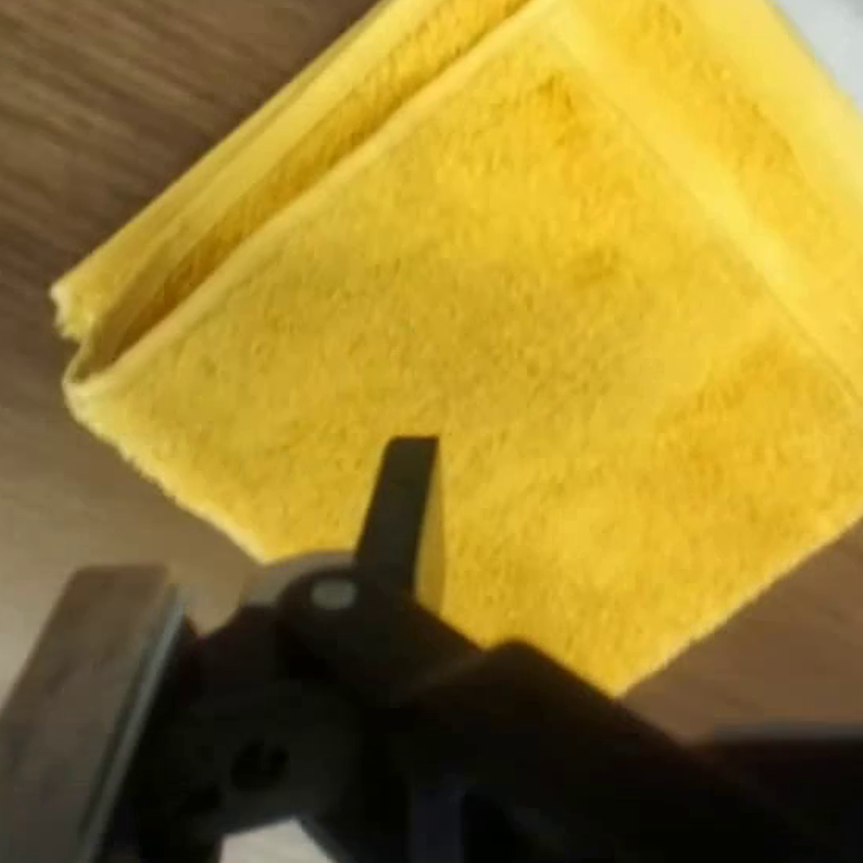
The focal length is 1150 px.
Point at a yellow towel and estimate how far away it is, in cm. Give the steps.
Location: (560, 241)
Edges: (261, 558), (832, 86)
Apparent size = sqrt((832 - 261)^2 + (558 - 86)^2) = 741 px
Physical size ≈ 16.8 cm
Distance from the camera = focal length * physical size / apparent size = 1150 * 16.8 / 741 = 26.1 cm
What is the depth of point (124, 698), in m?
0.097
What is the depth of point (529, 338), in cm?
26.1
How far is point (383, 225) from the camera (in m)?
0.249
